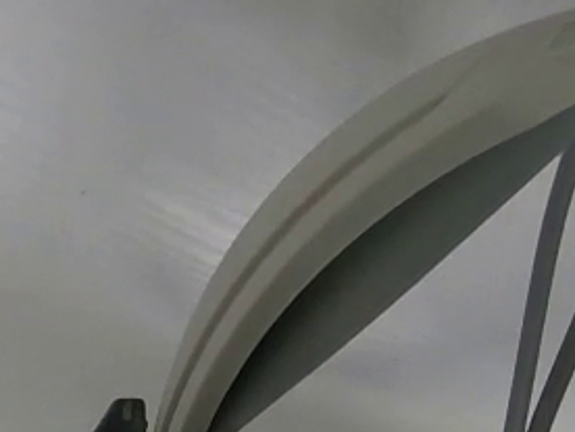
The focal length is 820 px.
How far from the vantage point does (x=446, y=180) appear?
10.8 centimetres

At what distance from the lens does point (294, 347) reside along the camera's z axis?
0.11 meters

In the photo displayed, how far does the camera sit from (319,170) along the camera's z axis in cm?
10.3

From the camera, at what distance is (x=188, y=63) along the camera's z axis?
0.25m

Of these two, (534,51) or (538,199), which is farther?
(538,199)

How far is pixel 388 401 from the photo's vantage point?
348mm

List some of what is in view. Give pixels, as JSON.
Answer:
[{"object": "wide band", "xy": [373, 178]}]

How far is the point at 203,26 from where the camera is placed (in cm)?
24.7

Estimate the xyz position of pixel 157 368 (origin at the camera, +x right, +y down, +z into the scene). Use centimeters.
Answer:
(-5.0, 5.9, 31.0)

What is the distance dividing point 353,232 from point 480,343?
0.843 ft

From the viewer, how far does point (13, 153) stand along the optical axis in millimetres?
253

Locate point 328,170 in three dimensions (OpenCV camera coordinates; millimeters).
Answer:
(5, -5, 102)

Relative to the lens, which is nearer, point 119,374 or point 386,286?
point 386,286

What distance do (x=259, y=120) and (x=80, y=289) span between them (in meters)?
0.09

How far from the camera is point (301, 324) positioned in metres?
0.11

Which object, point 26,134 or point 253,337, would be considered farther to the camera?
point 26,134

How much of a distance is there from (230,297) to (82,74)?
162 mm

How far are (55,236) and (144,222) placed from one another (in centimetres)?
3.0
